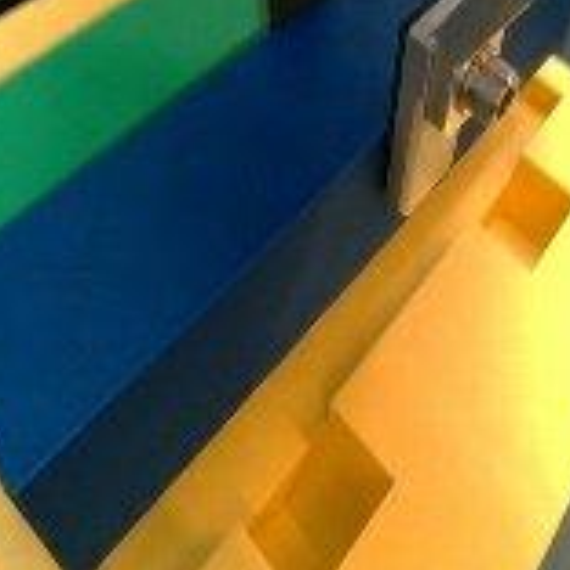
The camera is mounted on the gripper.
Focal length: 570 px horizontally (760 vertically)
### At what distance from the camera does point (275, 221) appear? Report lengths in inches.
approximately 4 inches

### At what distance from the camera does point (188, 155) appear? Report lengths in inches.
approximately 5 inches

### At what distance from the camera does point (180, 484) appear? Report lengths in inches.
approximately 6 inches

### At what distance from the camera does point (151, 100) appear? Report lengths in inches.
approximately 7 inches

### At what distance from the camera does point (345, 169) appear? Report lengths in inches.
approximately 5 inches

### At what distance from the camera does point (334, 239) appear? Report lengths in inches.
approximately 5 inches

